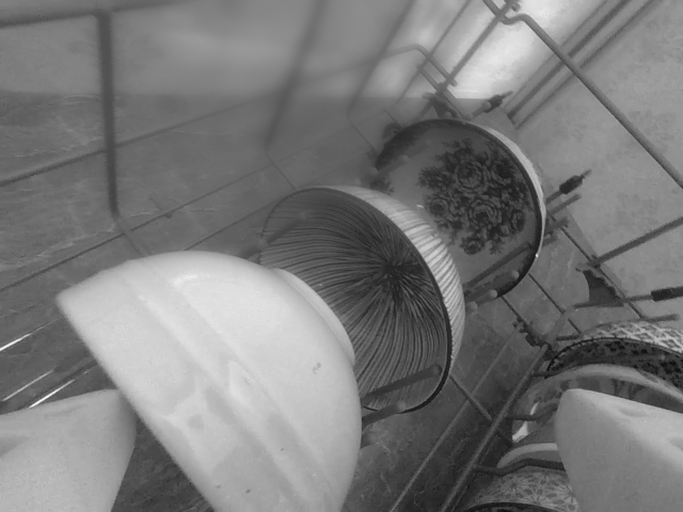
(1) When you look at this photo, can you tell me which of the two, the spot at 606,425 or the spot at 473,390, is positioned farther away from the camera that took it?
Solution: spot at 473,390
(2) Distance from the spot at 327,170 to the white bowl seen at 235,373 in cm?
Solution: 29.5
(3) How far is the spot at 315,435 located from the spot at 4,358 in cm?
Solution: 20.6
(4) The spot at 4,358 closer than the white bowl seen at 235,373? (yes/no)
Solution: no
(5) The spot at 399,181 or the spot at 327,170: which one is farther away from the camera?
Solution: spot at 327,170
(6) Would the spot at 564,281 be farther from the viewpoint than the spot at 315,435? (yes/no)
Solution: yes
